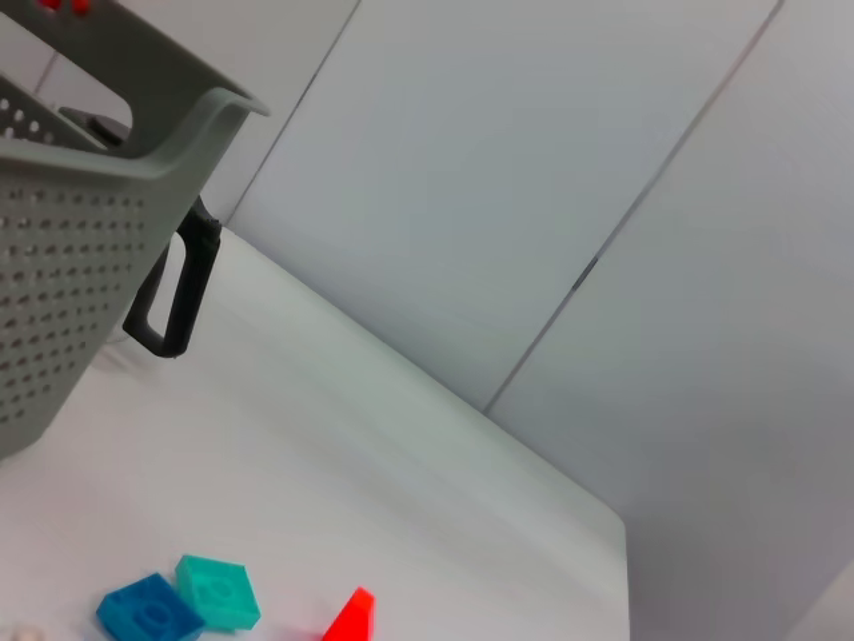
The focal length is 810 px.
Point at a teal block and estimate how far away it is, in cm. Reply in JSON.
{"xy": [215, 586], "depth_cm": 35.7}
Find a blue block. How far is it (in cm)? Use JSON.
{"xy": [147, 610], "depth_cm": 32.1}
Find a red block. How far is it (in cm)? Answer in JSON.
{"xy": [356, 608], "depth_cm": 37.7}
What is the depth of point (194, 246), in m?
0.48
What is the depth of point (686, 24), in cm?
85.7
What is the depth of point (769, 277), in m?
0.85
